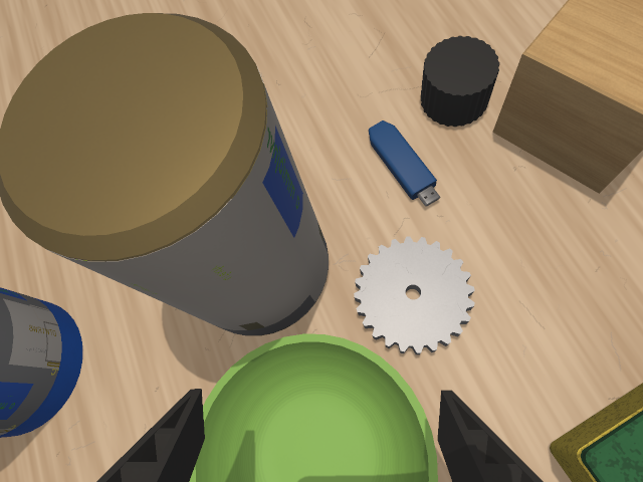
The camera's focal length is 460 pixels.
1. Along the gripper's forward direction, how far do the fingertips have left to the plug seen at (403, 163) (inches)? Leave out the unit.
4.4
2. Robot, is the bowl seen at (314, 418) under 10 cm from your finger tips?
yes
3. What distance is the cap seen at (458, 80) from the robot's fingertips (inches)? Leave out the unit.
6.2
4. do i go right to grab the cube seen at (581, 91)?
yes
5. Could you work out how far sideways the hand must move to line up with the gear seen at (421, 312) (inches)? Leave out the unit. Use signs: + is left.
-1.6
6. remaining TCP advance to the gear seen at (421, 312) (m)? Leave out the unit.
0.071
